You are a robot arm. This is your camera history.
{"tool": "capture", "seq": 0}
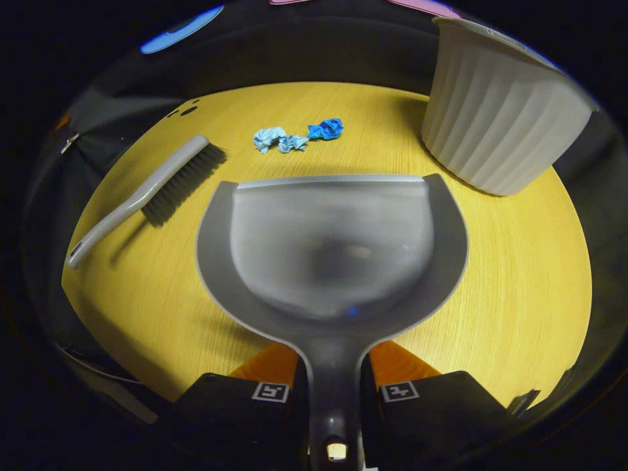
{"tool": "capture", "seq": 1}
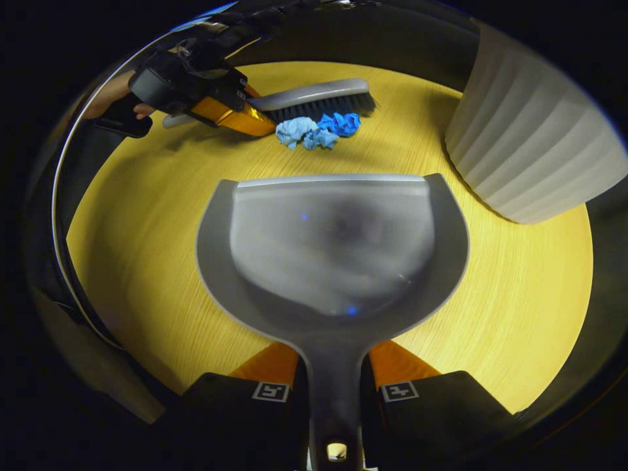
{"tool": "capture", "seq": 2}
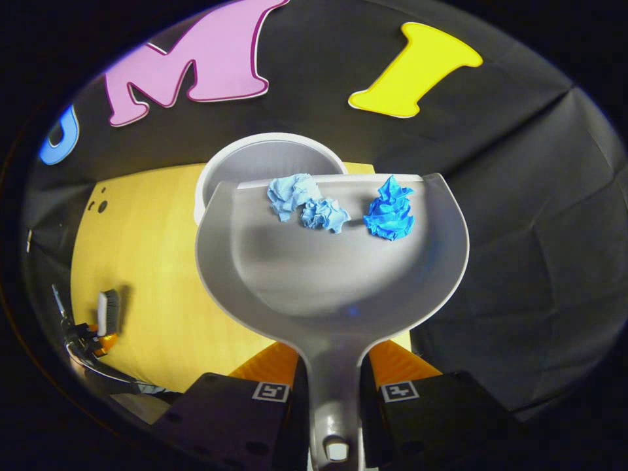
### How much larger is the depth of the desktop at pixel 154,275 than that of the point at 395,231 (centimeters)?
~14.7 centimeters

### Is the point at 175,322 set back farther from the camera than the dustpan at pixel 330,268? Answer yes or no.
yes

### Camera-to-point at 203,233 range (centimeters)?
~14.8 centimeters

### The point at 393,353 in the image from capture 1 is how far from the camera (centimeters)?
~9.6 centimeters

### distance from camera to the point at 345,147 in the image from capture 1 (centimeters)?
~23.8 centimeters

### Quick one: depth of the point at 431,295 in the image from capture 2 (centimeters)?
~12.5 centimeters

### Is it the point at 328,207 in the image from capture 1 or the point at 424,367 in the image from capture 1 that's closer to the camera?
the point at 424,367 in the image from capture 1

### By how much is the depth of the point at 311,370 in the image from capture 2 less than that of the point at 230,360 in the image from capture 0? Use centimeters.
6.4 centimeters

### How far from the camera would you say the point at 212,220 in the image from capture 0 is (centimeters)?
~16.3 centimeters

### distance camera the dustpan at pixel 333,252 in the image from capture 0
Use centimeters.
~17.4 centimeters

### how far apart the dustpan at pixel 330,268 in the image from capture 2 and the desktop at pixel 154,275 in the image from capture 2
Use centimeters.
~36.4 centimeters

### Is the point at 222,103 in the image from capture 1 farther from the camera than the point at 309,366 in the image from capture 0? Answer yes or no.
yes

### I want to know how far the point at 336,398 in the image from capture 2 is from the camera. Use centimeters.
~7.4 centimeters

